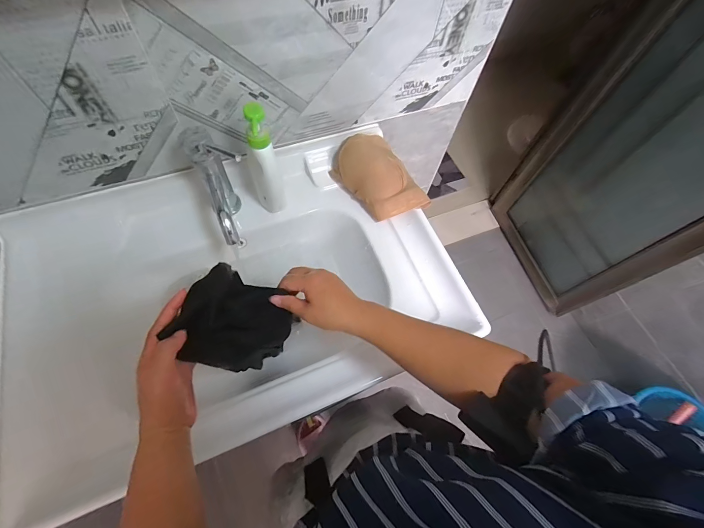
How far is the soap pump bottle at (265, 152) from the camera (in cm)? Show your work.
Opposite edges: (246, 103), (275, 213)
Actual size ≈ 19.1 cm
Apparent size = √((275 − 246)² + (213 − 103)²) = 114 px
Focal length ≈ 320 px
Distance = focal length × actual size ÷ apparent size = 320 × 19.1 ÷ 114 = 53.6 cm
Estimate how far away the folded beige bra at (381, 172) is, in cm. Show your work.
Opposite edges: (344, 139), (402, 213)
Actual size ≈ 18.7 cm
Apparent size = √((402 − 344)² + (213 − 139)²) = 94 px
Distance = focal length × actual size ÷ apparent size = 320 × 18.7 ÷ 94 = 63.7 cm
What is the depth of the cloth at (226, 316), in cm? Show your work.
Opposite edges: (182, 302), (283, 348)
Actual size ≈ 14.3 cm
Apparent size = √((283 − 182)² + (348 − 302)²) = 111 px
Distance = focal length × actual size ÷ apparent size = 320 × 14.3 ÷ 111 = 41.2 cm
